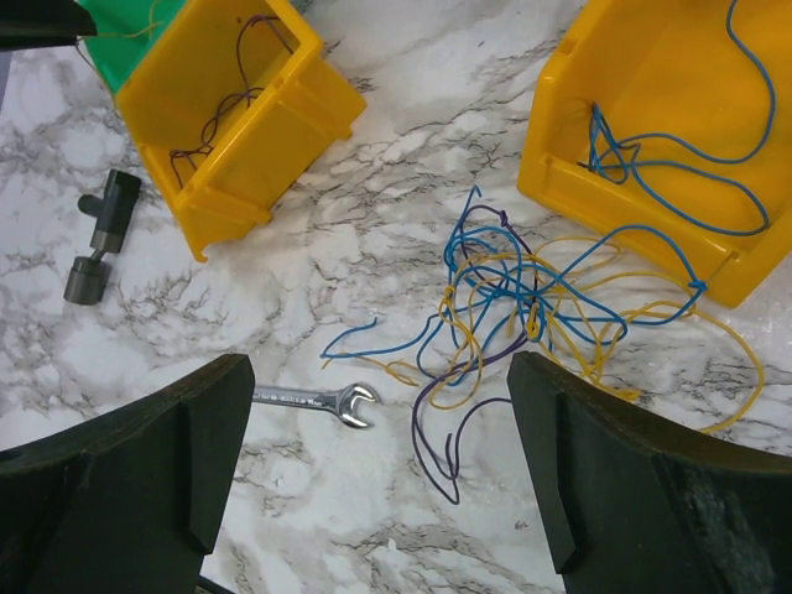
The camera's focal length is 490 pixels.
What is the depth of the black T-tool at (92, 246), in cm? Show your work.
Real size ≈ 12.5 cm
Opposite edges: (74, 302), (117, 171)
Size in the image = √((117 - 74)² + (302 - 171)²) = 138 px
Distance from the camera = focal length · real size / size in the image = 490 · 12.5 / 138 = 44.4 cm
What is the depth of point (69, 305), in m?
0.484
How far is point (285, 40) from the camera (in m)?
0.373
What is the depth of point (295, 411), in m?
0.345
